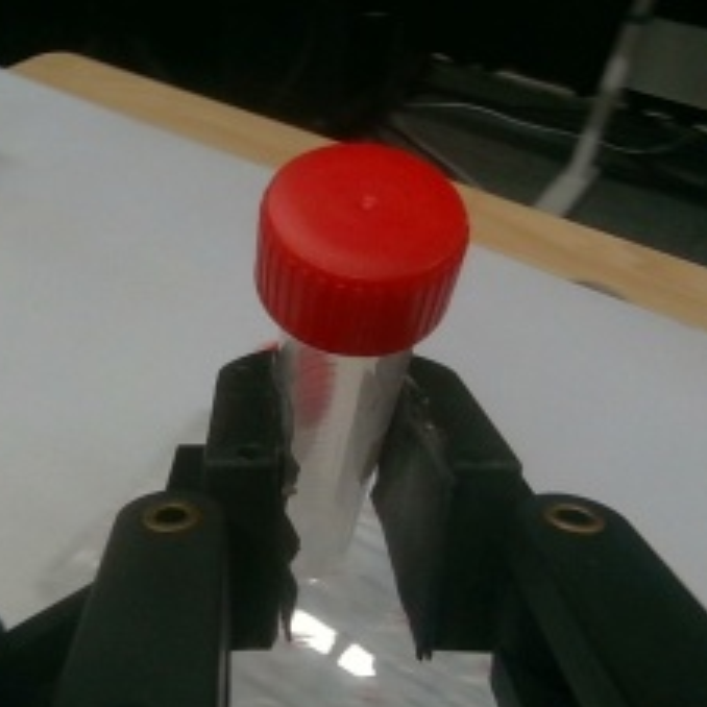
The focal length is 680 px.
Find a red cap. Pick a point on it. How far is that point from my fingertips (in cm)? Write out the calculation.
Where the fingertips would meet: pixel (318, 414), depth ≈ 11.2 cm
Red cap: pixel (364, 220), depth ≈ 5.3 cm
Forward = object depth - fingertip depth = 5.3 - 11.2 = -5.9 cm
Right of the fingertips ≈ -0.1 cm
Down from the fingertips ≈ -1.8 cm
Total distance = √(forward² + right² + down²) = √((-5.9)² + (-0.1)² + (-1.8)²) = 6.2 cm
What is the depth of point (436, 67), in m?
2.064
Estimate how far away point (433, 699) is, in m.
0.231
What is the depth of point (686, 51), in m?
1.392
